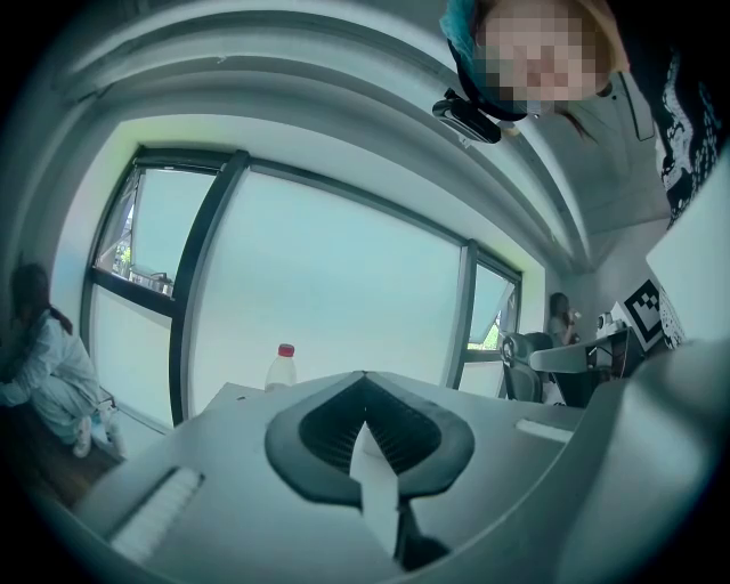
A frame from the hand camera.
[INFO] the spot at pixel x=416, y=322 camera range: 1.085 metres
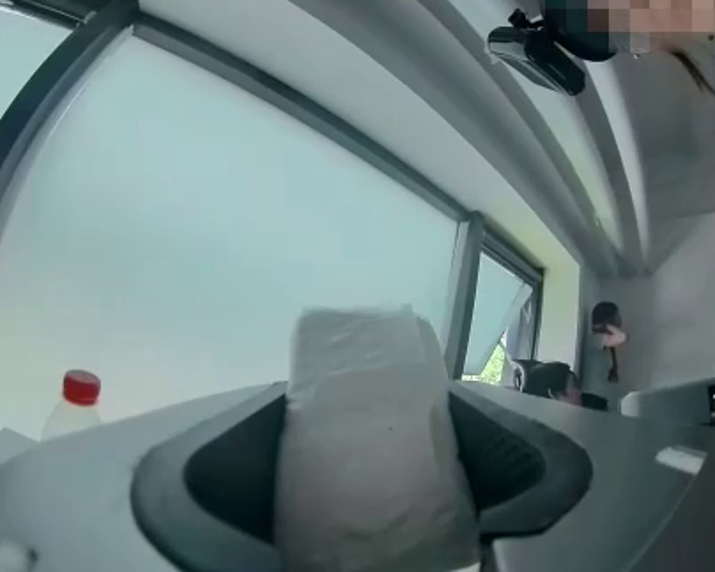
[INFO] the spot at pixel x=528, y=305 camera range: 1.793 metres
